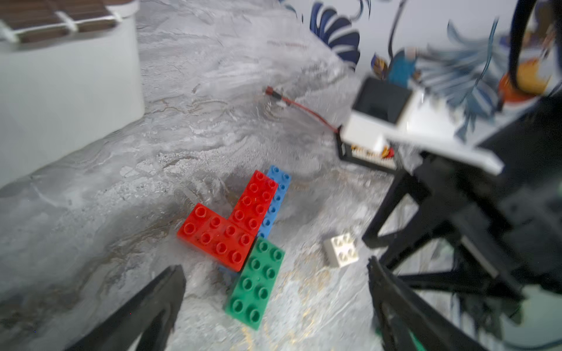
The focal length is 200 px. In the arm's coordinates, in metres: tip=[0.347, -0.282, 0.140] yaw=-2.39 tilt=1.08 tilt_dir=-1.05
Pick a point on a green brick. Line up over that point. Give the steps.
Green brick: at (246, 304)
Where the gripper would land: (235, 287)
Gap right in the image ≈ 0.010 m
Gap up in the image ≈ -0.011 m
Image right, in the arm's axes = (cos(yaw), sin(yaw)) = (cos(-2.39), sin(-2.39)) = (-0.731, -0.683)
Image up, in the arm's axes = (-sin(yaw), cos(yaw)) = (0.683, -0.731)
Move = gap right · image right + gap up · image up = 0.010 · (-0.731, -0.683) + (-0.011) · (0.683, -0.731) = (-0.015, 0.001) m
Goal = tip + move = (0.347, -0.282) + (-0.015, 0.001) = (0.332, -0.281) m
Length of the move = √((-0.015)² + 0.001²) = 0.015 m
Lined up to begin with (within 0.02 m)? 0.015 < 0.02, so yes
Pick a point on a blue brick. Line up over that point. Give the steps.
Blue brick: at (266, 224)
Where the gripper would land: (235, 287)
Gap right in the image ≈ 0.031 m
Gap up in the image ≈ 0.056 m
Image right, in the arm's axes = (cos(yaw), sin(yaw)) = (cos(-2.39), sin(-2.39)) = (-0.731, -0.683)
Image up, in the arm's axes = (-sin(yaw), cos(yaw)) = (0.683, -0.731)
Move = gap right · image right + gap up · image up = 0.031 · (-0.731, -0.683) + 0.056 · (0.683, -0.731) = (0.016, -0.062) m
Goal = tip + move = (0.347, -0.282) + (0.016, -0.062) = (0.363, -0.344) m
Length of the move = √(0.016² + (-0.062)²) = 0.064 m
Lined up to begin with (within 0.02 m)? 0.064 ≥ 0.02, so no
